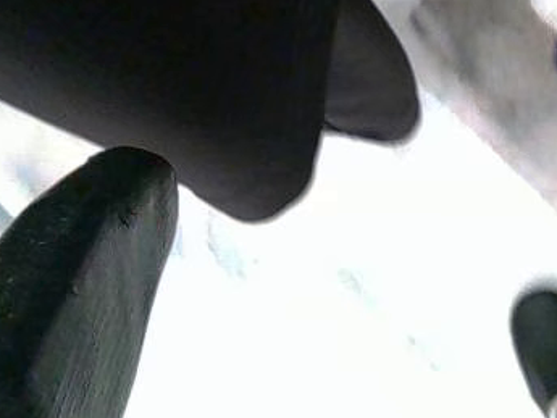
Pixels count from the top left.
So how far away from us is the spot at 467,186 in this picture?
A. 392mm
B. 949mm
C. 610mm
C
is the spot at 354,183 behind the spot at 44,286 depth-wise
A. Yes
B. No
A
How far is the spot at 188,333 from where the picture was taken?
A. 1422mm
B. 488mm
C. 996mm
D. 697mm
D
In this picture, how far from the camera is the spot at 149,276?
A. 49mm
B. 95mm
B
Next, the distance between the spot at 414,205 and the spot at 44,286.
A. 304mm
B. 2122mm
C. 581mm
D. 1110mm
C
the depth at the spot at 414,205?
A. 626mm
B. 350mm
A
Find the depth of the spot at 496,410.
A. 317mm
B. 597mm
B
